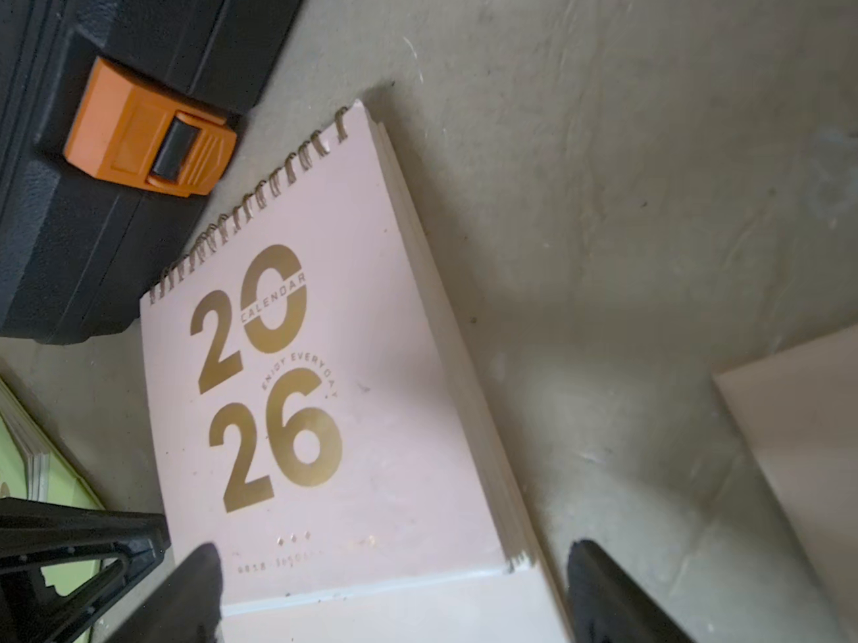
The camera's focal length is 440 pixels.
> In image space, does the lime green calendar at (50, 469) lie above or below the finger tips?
In the shot, the lime green calendar at (50, 469) is above the finger tips.
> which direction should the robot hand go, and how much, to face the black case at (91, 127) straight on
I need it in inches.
4.2 inches to the left and 2.9 inches up should do it.
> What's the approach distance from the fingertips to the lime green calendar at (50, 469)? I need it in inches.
Estimated 6.0 inches.
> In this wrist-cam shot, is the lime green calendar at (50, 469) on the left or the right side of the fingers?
I'm going with left.
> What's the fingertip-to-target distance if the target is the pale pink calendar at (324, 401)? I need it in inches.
Estimated at 2.4 inches.
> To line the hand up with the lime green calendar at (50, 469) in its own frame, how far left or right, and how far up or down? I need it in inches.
To line the gripper up with the lime green calendar at (50, 469) in its own frame, it should move 8.9 inches to the left and 4.9 inches down.
